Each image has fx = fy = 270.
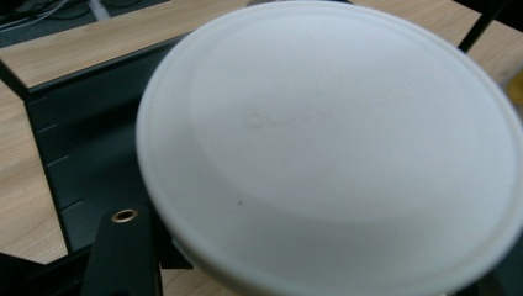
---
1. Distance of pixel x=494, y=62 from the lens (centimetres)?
30.8
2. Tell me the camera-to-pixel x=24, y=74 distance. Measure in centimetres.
26.5
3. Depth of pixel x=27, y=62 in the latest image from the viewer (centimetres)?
27.6
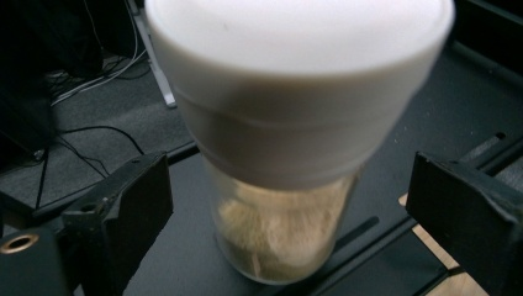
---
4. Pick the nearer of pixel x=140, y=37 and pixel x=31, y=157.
pixel x=31, y=157
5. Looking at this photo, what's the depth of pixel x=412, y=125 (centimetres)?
22.5
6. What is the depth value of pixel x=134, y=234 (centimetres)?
7.3
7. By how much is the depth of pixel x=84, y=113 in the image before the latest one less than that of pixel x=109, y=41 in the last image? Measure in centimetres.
162.9
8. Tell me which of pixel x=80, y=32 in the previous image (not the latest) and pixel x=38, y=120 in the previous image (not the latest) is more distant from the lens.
pixel x=80, y=32 in the previous image (not the latest)
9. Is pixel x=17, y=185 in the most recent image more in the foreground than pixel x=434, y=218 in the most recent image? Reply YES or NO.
NO
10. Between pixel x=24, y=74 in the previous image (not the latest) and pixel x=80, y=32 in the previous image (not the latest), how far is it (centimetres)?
8.0
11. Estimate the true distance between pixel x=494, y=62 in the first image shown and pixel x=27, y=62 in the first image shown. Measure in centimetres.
51.3
